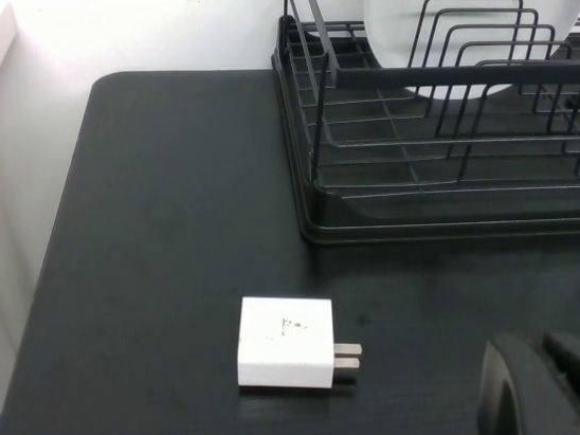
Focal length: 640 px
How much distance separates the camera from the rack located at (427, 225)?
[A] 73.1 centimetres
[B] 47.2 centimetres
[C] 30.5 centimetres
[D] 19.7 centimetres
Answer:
[B] 47.2 centimetres
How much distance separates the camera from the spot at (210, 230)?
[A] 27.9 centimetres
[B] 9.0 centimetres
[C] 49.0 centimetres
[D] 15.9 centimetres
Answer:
[C] 49.0 centimetres
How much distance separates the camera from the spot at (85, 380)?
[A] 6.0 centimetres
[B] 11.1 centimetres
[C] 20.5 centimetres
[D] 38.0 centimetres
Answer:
[D] 38.0 centimetres
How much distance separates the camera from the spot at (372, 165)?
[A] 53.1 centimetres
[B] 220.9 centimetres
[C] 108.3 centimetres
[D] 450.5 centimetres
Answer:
[A] 53.1 centimetres
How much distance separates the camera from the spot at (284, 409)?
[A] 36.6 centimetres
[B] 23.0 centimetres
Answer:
[A] 36.6 centimetres
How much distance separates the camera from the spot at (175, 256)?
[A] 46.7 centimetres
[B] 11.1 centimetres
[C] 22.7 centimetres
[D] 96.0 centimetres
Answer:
[A] 46.7 centimetres
